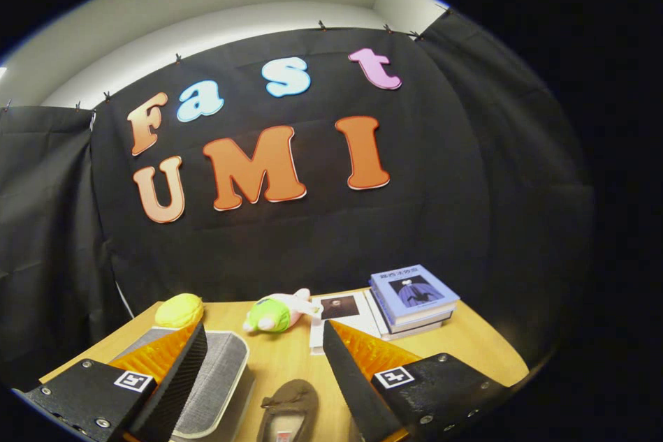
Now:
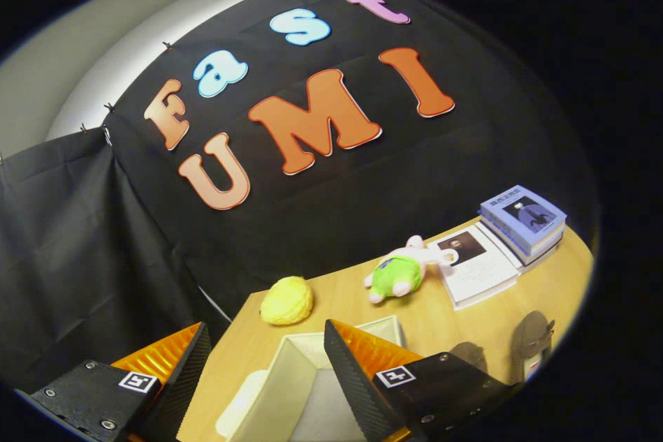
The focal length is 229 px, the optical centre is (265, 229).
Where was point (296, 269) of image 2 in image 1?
[200, 290]
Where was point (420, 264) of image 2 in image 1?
[289, 310]
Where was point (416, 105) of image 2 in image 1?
[349, 175]
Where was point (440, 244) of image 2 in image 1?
[323, 300]
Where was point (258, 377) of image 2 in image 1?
hidden
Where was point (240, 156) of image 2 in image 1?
[184, 181]
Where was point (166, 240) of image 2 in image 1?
[101, 233]
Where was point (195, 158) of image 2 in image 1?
[150, 170]
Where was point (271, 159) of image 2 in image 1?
[207, 192]
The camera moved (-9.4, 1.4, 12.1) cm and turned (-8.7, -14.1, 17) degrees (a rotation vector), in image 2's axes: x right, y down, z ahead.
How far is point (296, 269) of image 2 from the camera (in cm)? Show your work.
Same point in image 1: (200, 290)
Lens distortion: too large to triangulate
Depth by eye: about 90.6 cm
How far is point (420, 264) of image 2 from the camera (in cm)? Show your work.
Same point in image 1: (289, 310)
Lens distortion: too large to triangulate
Depth by eye: about 40.8 cm
